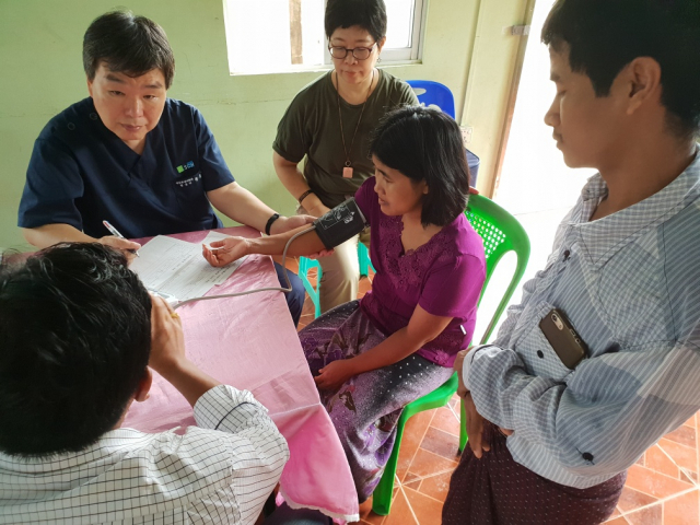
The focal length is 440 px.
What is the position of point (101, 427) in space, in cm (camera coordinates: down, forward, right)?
(21, 56, -32)

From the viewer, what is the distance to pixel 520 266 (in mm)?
1277

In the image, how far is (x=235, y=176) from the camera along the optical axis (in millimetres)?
2570

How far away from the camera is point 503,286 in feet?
8.57

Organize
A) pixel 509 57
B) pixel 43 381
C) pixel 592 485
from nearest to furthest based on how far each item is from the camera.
pixel 43 381 < pixel 592 485 < pixel 509 57

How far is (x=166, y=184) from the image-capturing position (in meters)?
1.49

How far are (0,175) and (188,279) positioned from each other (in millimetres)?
1702

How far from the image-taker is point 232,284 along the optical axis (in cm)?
115

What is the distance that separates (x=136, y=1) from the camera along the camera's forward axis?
6.56 feet

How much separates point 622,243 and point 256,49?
7.53 ft

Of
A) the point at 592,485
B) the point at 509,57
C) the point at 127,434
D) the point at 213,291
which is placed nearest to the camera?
the point at 127,434

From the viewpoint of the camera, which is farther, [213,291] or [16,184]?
[16,184]

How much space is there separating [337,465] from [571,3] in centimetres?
82

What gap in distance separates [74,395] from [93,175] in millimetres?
1045

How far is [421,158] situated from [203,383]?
72cm

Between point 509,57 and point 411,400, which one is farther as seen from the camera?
point 509,57

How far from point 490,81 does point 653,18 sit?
8.01ft

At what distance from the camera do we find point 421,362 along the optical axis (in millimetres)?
1259

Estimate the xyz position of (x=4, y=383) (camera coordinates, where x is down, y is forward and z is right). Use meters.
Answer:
(0.14, 0.50, -0.39)

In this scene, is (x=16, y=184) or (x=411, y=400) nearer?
(x=411, y=400)

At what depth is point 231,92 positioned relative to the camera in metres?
2.34

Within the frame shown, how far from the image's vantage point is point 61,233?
1289 millimetres

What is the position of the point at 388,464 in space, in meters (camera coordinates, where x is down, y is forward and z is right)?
(0.59, 1.29, 0.11)
